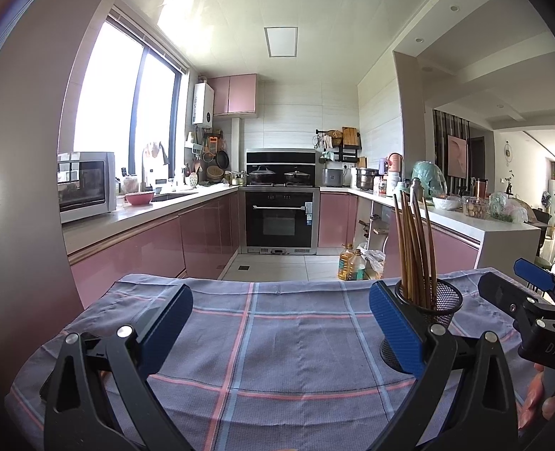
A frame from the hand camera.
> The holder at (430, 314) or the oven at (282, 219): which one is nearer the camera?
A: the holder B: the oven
A
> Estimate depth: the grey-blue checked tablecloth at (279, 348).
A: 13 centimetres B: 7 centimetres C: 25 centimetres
C
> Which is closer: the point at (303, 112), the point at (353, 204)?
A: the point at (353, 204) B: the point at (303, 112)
A
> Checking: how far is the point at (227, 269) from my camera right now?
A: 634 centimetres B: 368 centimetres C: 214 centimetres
C
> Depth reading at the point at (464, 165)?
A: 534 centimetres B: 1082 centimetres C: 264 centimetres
C
